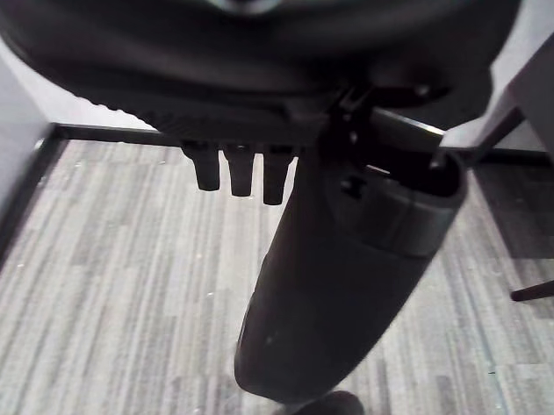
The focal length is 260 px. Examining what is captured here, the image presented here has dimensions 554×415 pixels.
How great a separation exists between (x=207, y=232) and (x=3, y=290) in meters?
0.44

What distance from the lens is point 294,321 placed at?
4.18 inches

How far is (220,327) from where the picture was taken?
544mm

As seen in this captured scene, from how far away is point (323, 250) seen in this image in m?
0.08

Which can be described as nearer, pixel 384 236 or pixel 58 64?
pixel 58 64

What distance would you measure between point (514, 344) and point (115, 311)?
88.1cm

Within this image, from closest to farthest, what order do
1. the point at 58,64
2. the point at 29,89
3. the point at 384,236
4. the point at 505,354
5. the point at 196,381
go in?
the point at 58,64, the point at 384,236, the point at 196,381, the point at 505,354, the point at 29,89

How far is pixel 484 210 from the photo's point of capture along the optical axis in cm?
75.7

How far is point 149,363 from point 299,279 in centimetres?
55.4

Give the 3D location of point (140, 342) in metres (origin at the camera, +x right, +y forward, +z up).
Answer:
(-0.273, 0.519, -0.273)

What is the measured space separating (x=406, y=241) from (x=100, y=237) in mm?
724

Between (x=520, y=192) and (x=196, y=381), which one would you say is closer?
(x=196, y=381)

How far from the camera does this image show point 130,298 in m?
0.56

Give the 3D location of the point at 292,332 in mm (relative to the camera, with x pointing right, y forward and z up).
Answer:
(7, 110, -53)

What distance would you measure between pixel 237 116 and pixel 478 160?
980 millimetres

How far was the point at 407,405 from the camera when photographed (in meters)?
0.49

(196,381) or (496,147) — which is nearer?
(196,381)

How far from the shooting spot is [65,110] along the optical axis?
688 millimetres

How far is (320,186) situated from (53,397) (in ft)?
2.19

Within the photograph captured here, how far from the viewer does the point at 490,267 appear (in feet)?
2.18

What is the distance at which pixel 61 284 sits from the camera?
565 mm

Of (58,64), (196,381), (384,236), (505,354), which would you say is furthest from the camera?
(505,354)

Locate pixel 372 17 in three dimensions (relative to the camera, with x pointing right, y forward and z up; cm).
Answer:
(1.5, 4.2, 3.0)
